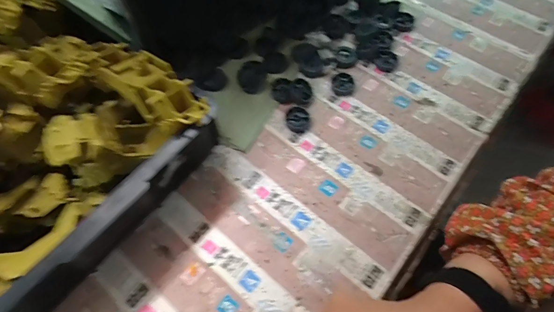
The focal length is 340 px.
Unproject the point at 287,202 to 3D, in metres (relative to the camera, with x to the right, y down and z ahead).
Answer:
(0.014, 0.060, 0.438)

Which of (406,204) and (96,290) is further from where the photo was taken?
(406,204)

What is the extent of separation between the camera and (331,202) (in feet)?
1.439

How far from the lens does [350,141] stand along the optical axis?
18.95 inches

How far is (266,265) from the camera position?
1.305ft

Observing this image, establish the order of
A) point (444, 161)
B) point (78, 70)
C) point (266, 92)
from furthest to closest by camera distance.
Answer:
point (266, 92) → point (444, 161) → point (78, 70)

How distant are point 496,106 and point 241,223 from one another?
409 millimetres

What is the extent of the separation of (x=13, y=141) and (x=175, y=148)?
0.545ft

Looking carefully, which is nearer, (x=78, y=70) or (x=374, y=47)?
(x=78, y=70)

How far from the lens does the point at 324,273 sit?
395mm

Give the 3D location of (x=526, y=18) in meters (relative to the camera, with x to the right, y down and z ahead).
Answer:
(0.400, -0.221, 0.538)

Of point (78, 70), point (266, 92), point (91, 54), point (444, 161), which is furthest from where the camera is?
point (266, 92)

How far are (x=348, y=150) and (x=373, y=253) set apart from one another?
5.68 inches

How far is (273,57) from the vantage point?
1.767 ft

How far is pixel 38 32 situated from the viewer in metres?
0.435

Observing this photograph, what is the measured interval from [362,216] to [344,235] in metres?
0.036

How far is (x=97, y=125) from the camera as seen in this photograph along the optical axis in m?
0.357

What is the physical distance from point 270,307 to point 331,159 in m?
0.206

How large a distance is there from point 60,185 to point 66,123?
0.077 metres

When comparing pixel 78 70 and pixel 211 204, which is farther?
pixel 211 204

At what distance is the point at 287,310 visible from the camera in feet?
1.227

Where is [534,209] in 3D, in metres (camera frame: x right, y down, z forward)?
(0.226, 0.047, 0.294)

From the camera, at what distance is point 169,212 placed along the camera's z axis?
0.429 m
